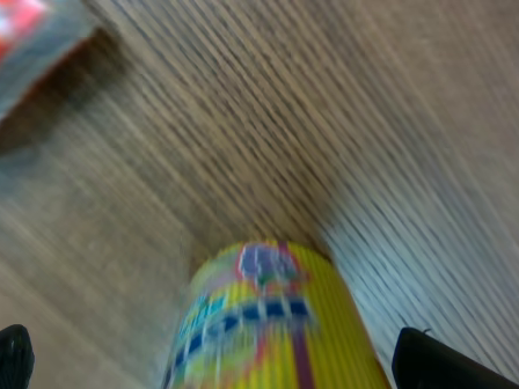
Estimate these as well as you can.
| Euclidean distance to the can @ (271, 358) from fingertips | 21 mm. |
